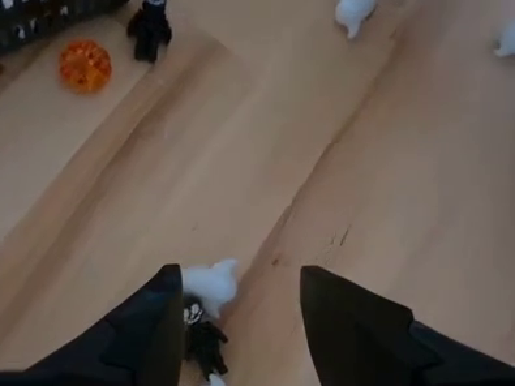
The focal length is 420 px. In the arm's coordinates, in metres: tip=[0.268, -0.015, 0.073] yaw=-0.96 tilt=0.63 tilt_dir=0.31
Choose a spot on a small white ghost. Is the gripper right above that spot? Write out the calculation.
Small white ghost: at (357, 3)
Where the gripper would land: (201, 301)
Error right in the picture: about 0.081 m
Error up in the picture: about 0.154 m
Picture right, in the arm's axes = (cos(yaw), sin(yaw)) = (cos(-0.96), sin(-0.96)) = (0.574, -0.819)
Picture up, in the arm's axes = (-sin(yaw), cos(yaw)) = (0.819, 0.574)
Move = error right * picture right + error up * picture up = 0.081 * (0.574, -0.819) + 0.154 * (0.819, 0.574) = (0.173, 0.022) m
New position = tip + move = (0.268, -0.015) + (0.173, 0.022) = (0.441, 0.007) m
Length of the move = sqrt(0.173^2 + 0.022^2) = 0.174 m
Lined up (within 0.02 m)? 0.174 >= 0.02, so no
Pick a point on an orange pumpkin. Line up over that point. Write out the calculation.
Orange pumpkin: at (85, 59)
Where the gripper would land: (201, 301)
Error right in the picture: about -0.054 m
Error up in the picture: about 0.105 m
Picture right, in the arm's axes = (cos(yaw), sin(yaw)) = (cos(-0.96), sin(-0.96)) = (0.574, -0.819)
Picture up, in the arm's axes = (-sin(yaw), cos(yaw)) = (0.819, 0.574)
Move = error right * picture right + error up * picture up = -0.054 * (0.574, -0.819) + 0.105 * (0.819, 0.574) = (0.055, 0.104) m
New position = tip + move = (0.268, -0.015) + (0.055, 0.104) = (0.323, 0.089) m
Length of the move = sqrt(0.055^2 + 0.104^2) = 0.118 m
Lined up before moving (within 0.02 m)? 0.118 >= 0.02, so no
